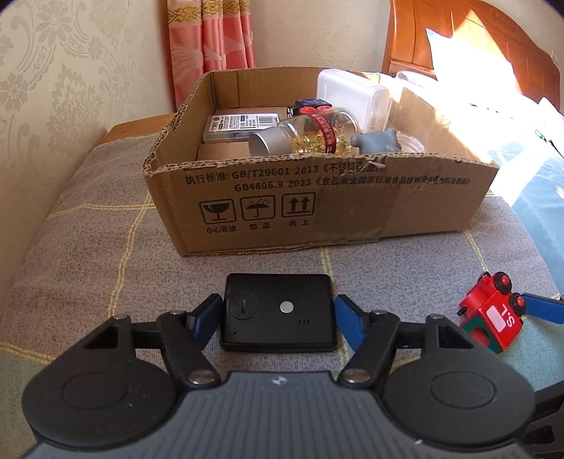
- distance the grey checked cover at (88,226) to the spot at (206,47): 66.8 centimetres.
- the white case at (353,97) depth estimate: 25.6 centimetres.
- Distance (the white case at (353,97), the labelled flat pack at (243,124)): 12.6 centimetres.
